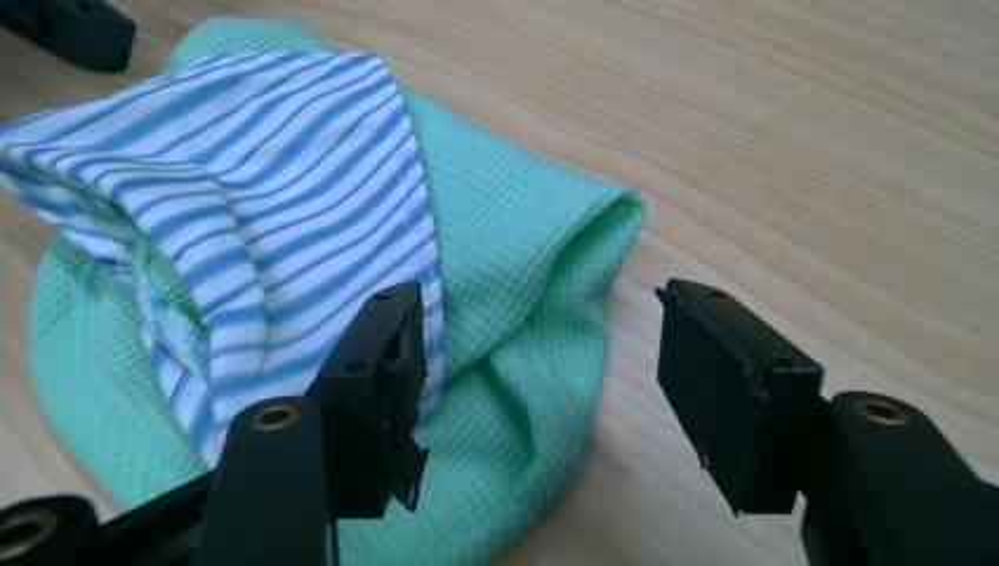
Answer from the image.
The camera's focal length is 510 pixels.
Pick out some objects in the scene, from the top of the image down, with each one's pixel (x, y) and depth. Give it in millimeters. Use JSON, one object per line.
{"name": "blue striped cloth", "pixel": [248, 206], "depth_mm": 139}
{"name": "green cloth", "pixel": [533, 248], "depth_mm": 121}

